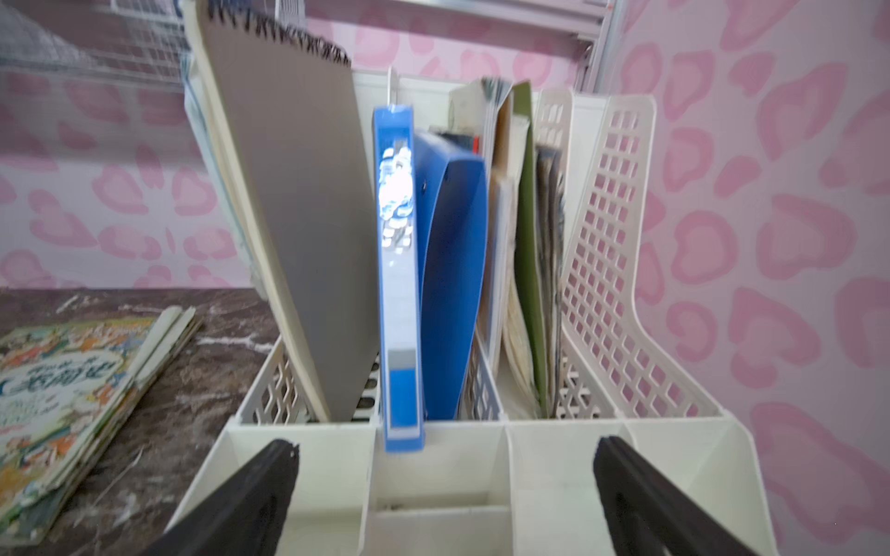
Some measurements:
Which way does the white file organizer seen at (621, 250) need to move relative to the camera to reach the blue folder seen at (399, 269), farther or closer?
closer
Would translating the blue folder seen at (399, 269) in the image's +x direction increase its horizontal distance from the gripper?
no
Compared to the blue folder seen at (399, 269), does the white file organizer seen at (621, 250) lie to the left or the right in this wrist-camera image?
right
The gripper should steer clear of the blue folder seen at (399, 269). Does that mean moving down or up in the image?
down
